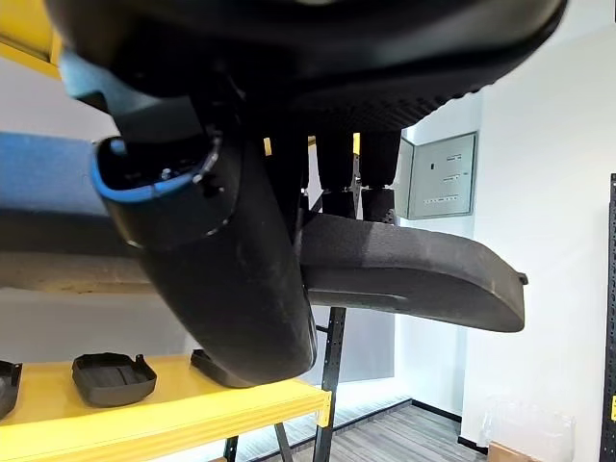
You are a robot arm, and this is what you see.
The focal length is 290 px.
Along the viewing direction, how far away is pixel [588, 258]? The picture puts pixel [588, 258] at a depth of 122.6 cm.
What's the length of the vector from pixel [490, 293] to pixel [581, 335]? In the real scene, pixel [490, 293] and pixel [581, 335] are separated by 155.8 cm, point to point.
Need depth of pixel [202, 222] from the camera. In this image, the depth of pixel [202, 222] is roughly 6.1 cm.
